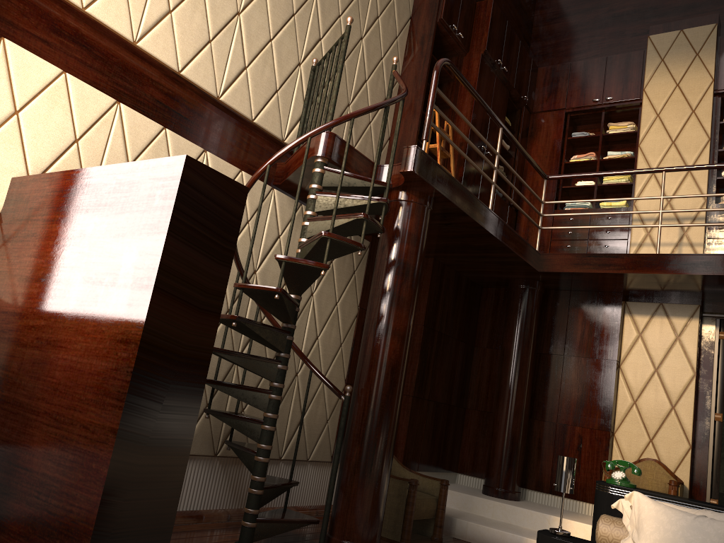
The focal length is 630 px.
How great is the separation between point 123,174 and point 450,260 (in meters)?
3.63

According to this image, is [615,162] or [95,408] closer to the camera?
[95,408]

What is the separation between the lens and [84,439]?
2017 millimetres

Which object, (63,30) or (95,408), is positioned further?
(63,30)

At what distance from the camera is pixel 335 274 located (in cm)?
478

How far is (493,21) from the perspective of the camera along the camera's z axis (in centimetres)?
587

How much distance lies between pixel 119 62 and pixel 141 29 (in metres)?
0.21

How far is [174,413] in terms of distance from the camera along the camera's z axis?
211 cm

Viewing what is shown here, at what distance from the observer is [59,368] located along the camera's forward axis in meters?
2.21

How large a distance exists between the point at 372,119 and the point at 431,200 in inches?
56.4

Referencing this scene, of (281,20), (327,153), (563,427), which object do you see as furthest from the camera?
(563,427)

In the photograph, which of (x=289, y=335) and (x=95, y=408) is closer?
(x=95, y=408)

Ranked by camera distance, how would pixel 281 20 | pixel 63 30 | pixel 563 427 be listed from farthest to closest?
pixel 563 427 → pixel 281 20 → pixel 63 30

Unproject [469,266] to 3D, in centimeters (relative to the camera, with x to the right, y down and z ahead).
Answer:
(96, -5, 561)

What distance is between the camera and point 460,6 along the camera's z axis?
5.70 metres

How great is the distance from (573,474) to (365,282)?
2.34 m

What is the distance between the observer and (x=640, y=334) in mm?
5493

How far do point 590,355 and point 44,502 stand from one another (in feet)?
15.4

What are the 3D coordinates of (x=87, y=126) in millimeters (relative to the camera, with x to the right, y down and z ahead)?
(-1368, -724, 3123)

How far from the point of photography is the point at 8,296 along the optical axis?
256 cm

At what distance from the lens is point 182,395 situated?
2.13m

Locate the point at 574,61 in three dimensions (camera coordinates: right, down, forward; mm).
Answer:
(2249, -2219, 6638)

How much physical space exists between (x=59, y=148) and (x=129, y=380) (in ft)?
5.16
